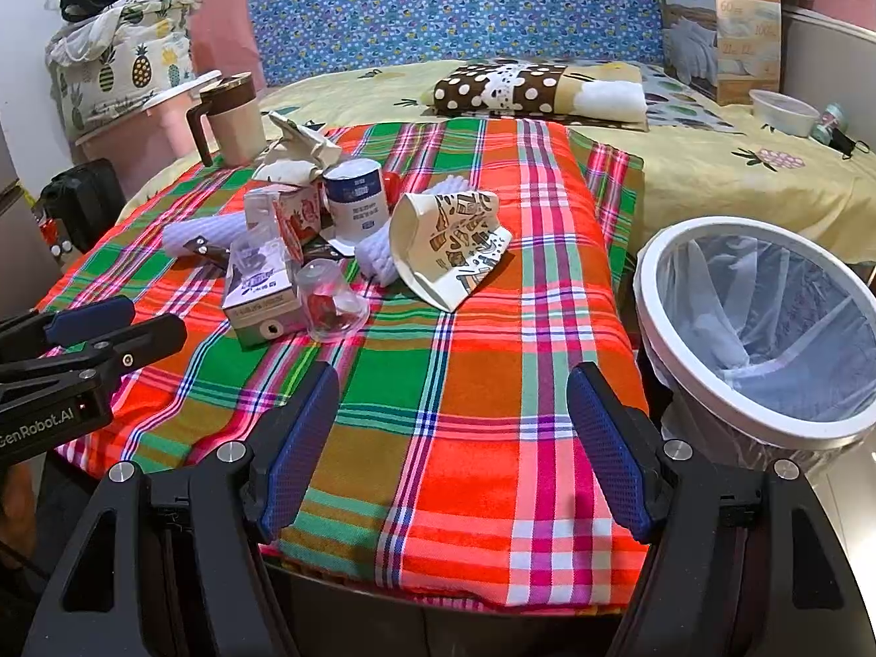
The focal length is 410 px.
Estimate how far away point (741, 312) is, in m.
0.345
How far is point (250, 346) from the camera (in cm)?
24.4
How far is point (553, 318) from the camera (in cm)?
24.3
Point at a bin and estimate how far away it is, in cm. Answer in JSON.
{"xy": [766, 330], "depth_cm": 32.9}
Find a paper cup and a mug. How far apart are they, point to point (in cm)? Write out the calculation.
Paper cup: at (356, 203), depth ≈ 31.0 cm
Mug: at (231, 119), depth ≈ 50.4 cm
Offset across the image ≈ 29.3 cm
Depth offset = 50.4 − 31.0 = 19.4 cm
Straight-line distance = √(offset across the image² + depth offset²) = √(29.3² + 19.4²) = 35.1 cm
